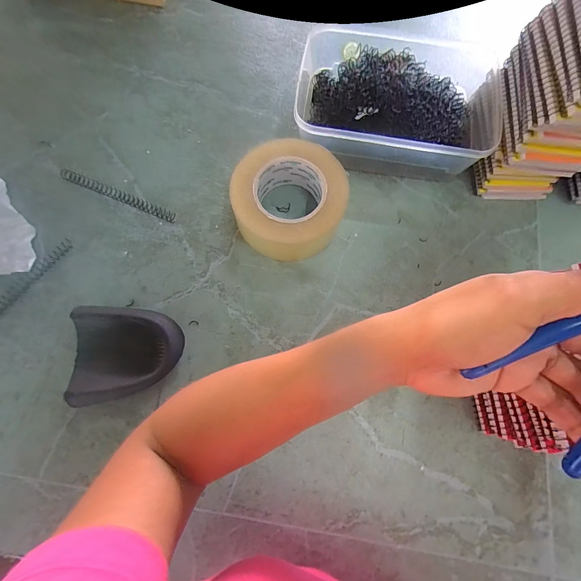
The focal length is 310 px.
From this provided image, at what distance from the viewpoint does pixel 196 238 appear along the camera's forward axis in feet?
1.244

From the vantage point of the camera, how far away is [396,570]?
0.974 ft

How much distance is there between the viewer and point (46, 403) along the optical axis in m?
0.335

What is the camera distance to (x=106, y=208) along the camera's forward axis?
0.396m

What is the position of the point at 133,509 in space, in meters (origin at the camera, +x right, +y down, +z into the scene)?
(-0.095, 0.132, 0.186)

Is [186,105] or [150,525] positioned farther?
[186,105]

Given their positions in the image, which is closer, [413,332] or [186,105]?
[413,332]

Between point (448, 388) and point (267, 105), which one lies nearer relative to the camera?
point (448, 388)

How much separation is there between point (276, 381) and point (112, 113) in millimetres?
457

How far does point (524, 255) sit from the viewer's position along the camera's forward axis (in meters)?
0.379

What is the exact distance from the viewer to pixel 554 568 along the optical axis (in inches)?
11.76

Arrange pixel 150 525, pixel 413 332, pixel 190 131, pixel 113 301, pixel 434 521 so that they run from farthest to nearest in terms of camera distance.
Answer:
pixel 190 131 → pixel 113 301 → pixel 434 521 → pixel 150 525 → pixel 413 332

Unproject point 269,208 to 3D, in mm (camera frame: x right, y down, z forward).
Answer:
(-27, -104, 387)

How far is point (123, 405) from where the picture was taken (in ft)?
1.088

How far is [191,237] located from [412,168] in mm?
295

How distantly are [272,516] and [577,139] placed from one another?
0.496 meters

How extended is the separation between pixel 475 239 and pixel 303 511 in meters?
0.367

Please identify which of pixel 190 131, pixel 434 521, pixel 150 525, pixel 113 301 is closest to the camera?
pixel 150 525

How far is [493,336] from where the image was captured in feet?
0.452

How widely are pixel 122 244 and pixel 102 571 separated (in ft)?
1.048

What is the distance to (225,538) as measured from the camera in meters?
0.301

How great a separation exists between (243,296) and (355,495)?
9.38 inches

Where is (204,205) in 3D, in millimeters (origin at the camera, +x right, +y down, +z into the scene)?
(-110, -108, 391)
